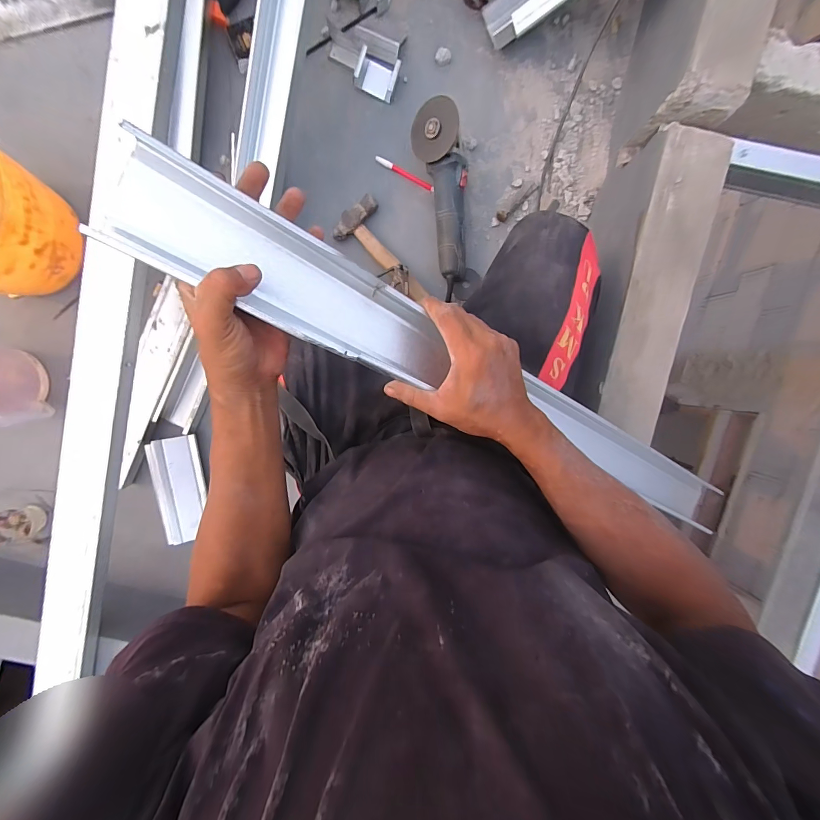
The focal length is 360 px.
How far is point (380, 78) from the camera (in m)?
0.668
